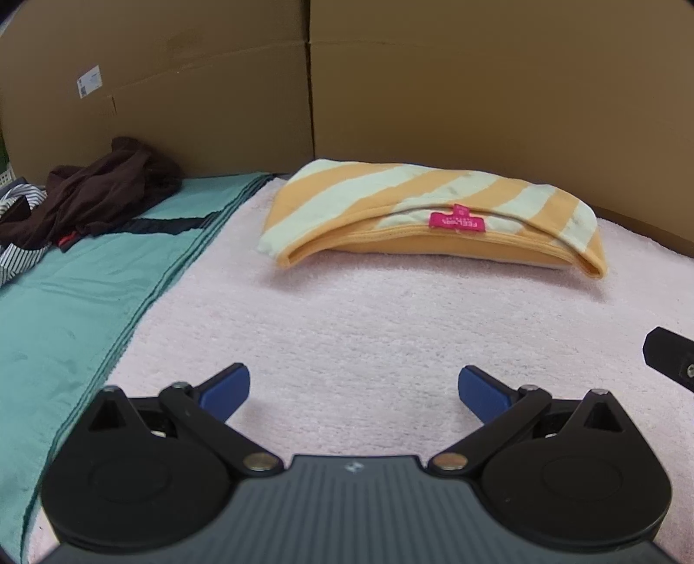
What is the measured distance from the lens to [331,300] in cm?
21.2

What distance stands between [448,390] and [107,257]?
352mm

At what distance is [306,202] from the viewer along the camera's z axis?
22.7 cm

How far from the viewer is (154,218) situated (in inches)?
13.08

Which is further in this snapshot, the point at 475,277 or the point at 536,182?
the point at 536,182

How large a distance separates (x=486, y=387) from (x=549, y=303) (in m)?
0.130

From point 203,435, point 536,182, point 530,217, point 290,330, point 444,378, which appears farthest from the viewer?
point 536,182

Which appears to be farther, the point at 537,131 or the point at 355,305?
the point at 537,131

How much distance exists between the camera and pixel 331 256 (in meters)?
0.249

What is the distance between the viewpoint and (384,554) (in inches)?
1.48

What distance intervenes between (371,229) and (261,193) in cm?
16.3

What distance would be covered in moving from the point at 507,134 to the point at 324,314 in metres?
0.272

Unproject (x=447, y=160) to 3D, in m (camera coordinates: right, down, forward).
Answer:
(0.101, -0.142, 0.331)

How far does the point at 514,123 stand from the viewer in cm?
28.2

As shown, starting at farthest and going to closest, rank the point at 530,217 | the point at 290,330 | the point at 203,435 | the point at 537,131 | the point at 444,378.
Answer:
the point at 537,131
the point at 530,217
the point at 290,330
the point at 444,378
the point at 203,435

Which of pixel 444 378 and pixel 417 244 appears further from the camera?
pixel 417 244

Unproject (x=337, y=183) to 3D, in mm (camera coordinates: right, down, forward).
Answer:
(-14, -81, 242)

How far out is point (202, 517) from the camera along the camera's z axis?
4.1 cm

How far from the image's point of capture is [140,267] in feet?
0.845

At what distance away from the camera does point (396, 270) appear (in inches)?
9.19

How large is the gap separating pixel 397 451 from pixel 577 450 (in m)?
0.093

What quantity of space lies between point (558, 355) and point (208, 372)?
20.8 cm

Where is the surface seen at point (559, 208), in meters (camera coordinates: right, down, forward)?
(0.166, -0.066, 0.222)
